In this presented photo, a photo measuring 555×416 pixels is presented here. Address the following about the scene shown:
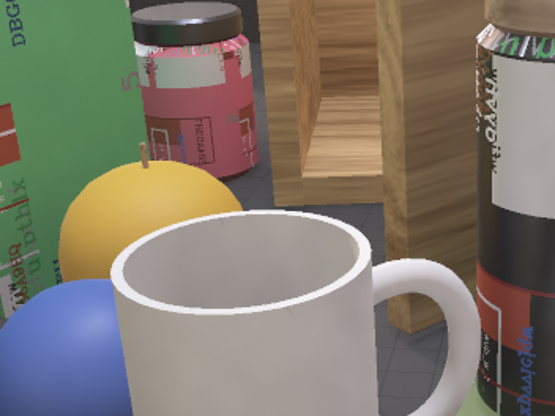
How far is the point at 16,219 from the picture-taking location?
45.7 cm

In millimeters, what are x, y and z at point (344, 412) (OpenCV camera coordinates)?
(17, 53, 258)

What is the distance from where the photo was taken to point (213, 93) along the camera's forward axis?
59.1 cm

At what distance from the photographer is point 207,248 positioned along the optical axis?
0.299 m

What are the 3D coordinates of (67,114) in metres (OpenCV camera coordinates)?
(-0.094, -0.042, 0.471)

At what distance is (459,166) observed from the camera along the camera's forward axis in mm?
395

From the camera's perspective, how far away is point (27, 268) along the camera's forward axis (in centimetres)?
46.6

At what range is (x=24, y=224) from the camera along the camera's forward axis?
1.511 feet

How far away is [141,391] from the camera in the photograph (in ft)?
0.855

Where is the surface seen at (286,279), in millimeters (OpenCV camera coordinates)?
(3, 22, 303)

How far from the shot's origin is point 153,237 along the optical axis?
0.287 meters

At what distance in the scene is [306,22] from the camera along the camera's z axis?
62.0 cm
